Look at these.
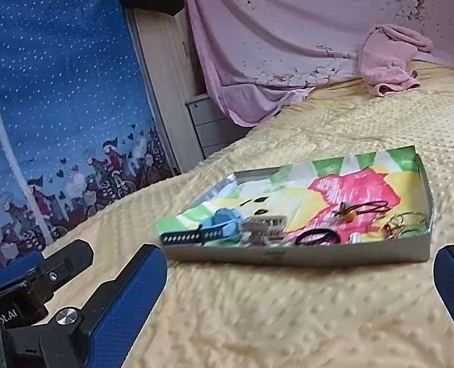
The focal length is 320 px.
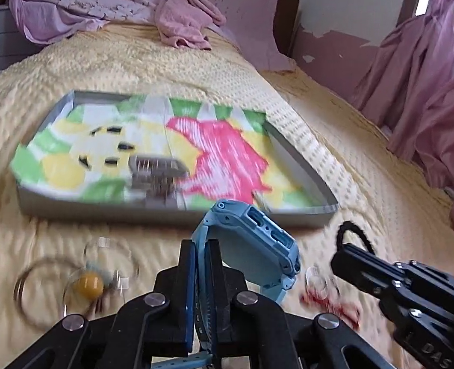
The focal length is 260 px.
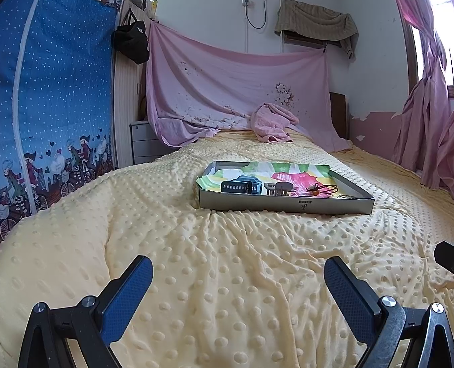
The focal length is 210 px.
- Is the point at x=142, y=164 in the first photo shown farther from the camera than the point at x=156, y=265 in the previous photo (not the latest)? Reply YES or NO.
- YES
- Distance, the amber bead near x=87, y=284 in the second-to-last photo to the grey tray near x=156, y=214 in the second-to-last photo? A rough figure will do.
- 8 centimetres
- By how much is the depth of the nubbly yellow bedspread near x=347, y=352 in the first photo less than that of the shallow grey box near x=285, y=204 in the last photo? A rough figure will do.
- 13 centimetres
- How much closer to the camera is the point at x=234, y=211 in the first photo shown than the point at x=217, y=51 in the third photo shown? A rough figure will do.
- 118 centimetres
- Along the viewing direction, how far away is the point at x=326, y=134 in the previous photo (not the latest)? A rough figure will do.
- 80 centimetres
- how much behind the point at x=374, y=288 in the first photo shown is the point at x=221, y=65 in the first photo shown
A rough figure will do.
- 139 centimetres
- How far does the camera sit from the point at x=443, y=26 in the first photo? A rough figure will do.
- 123 centimetres
